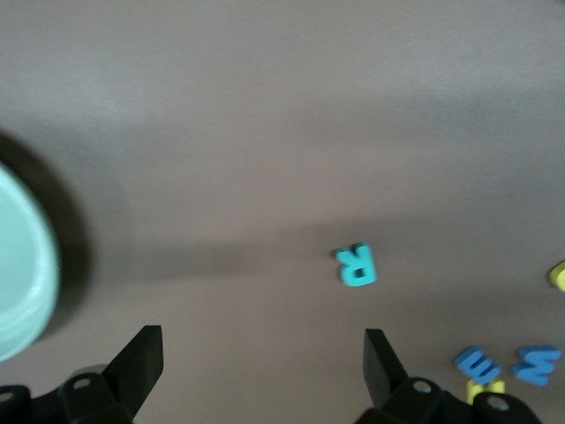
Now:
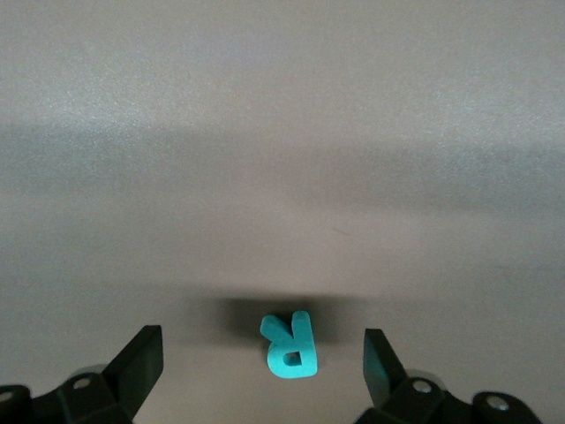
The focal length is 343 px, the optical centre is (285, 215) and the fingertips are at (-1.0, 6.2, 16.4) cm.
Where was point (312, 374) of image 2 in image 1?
[372, 281]
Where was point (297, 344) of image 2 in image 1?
[361, 262]
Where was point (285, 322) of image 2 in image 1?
[350, 250]
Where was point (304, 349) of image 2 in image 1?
[366, 265]
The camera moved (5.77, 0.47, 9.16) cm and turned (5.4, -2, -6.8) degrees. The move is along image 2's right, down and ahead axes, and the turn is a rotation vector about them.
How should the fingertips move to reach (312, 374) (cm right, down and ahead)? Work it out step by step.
Match in image 1: (372, 281)
Lens distortion: small
Without the rotation = (372, 281) rotated by (-5.4, 2, 6.8) degrees = (376, 327)
Disparity in x = 376 − 312 = 64 px
Pixels from centre = 376 − 285 = 91 px
Depth = (focal length × move right − pixels from centre × move ahead) / disparity = (343 × 5.77 − 91 × 9.16) / 64 = (1979.11 − 833.56) / 64 = 1145.55 / 64 = 17.9 cm
Right of the camera = (x − centre x) × depth / focal length = (312 − 285) × 17.9 / 343 = 1.4 cm
Down from the camera = (y − centre y) × depth / focal length = (374 − 215) × 17.9 / 343 = 8.3 cm
From the fingertips = (right, down, depth) − fingertips = (1.4, 8.3, 17.9) − (-1.0, 6.2, 16.4) = (2.4, 2.1, 1.5) cm
Would the fingertips close on that exact spot? no
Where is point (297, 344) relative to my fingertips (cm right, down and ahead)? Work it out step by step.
Match in image 1: (361, 262)
Lens distortion: small
Without the rotation = (361, 262) rotated by (-5.4, 2, 6.8) degrees = (367, 306)
Disparity in x = 367 − 297 = 70 px
Pixels from centre = 367 − 285 = 82 px
Depth = (focal length × move right − pixels from centre × move ahead) / disparity = (343 × 5.77 − 82 × 9.16) / 70 = (1979.11 − 751.12) / 70 = 1227.99 / 70 = 17.5 cm
Right of the camera = (x − centre x) × depth / focal length = (297 − 285) × 17.5 / 343 = 0.6 cm
Down from the camera = (y − centre y) × depth / focal length = (344 − 215) × 17.5 / 343 = 6.6 cm
From the fingertips = (right, down, depth) − fingertips = (0.6, 6.6, 17.5) − (-1.0, 6.2, 16.4) = (1.6, 0.4, 1.1) cm
Would the fingertips close on that exact spot? maybe
